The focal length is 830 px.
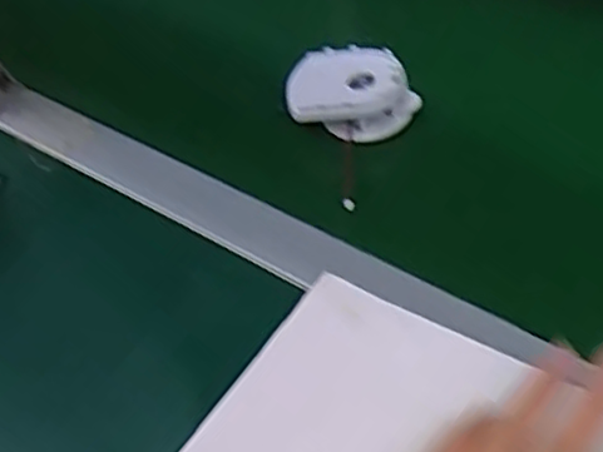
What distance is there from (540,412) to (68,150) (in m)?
0.372

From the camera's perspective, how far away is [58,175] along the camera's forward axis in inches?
22.12

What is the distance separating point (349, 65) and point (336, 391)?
240mm

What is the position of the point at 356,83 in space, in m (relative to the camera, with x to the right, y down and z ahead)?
(0.039, -0.098, 0.573)

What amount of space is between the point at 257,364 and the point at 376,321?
69mm

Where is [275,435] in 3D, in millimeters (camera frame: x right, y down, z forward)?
(-13, 109, 433)

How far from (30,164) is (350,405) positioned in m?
0.276

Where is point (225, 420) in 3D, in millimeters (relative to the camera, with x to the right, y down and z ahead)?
(-39, 101, 435)

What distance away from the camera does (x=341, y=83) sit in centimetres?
57.3

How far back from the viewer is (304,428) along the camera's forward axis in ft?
1.430

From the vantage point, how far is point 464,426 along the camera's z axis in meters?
0.366

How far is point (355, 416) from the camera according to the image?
44.0 centimetres

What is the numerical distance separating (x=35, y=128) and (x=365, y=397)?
318 mm

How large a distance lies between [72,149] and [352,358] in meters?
0.261

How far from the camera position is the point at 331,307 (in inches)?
18.15

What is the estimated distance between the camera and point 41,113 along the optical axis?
614mm

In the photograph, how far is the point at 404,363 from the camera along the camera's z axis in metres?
0.446

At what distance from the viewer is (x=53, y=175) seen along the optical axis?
1.850 feet
